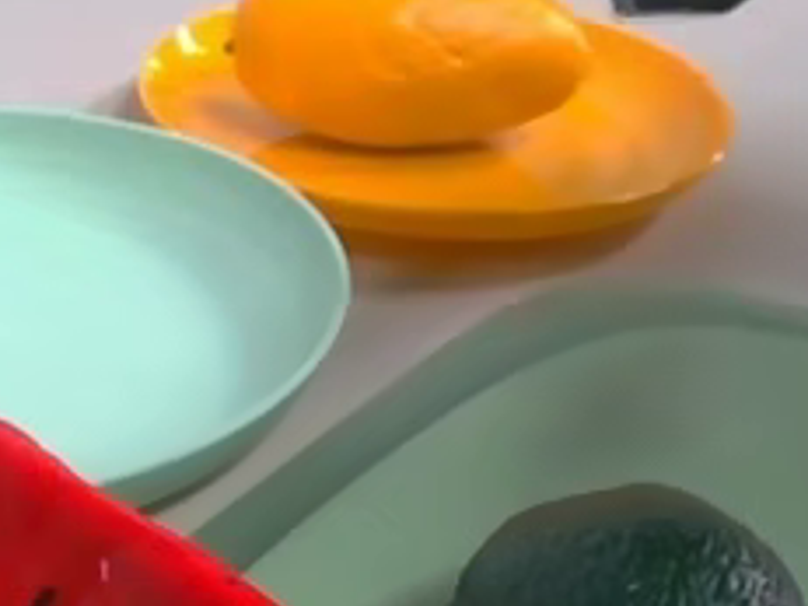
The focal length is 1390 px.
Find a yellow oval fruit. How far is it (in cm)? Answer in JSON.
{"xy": [383, 50], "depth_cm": 41.4}
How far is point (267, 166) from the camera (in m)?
0.426
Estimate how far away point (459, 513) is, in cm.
29.0
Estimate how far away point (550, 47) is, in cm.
42.1
